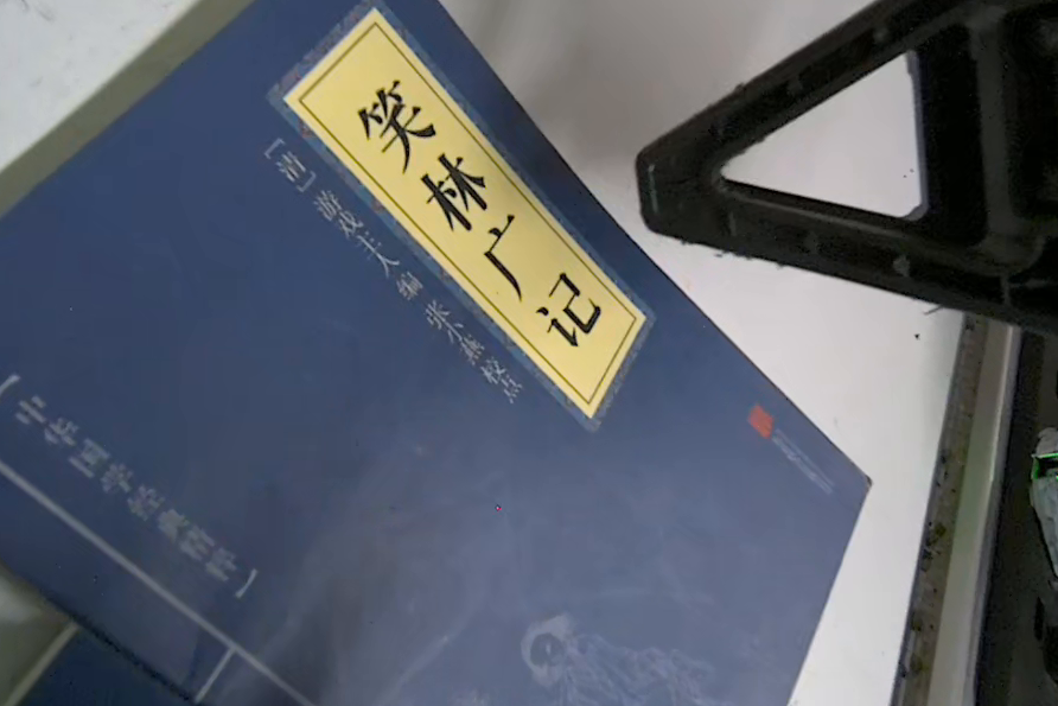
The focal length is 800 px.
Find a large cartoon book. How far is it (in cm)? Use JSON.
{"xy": [301, 388], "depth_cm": 14.6}
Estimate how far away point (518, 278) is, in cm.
17.7
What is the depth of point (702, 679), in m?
0.182
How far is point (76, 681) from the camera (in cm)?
10.8
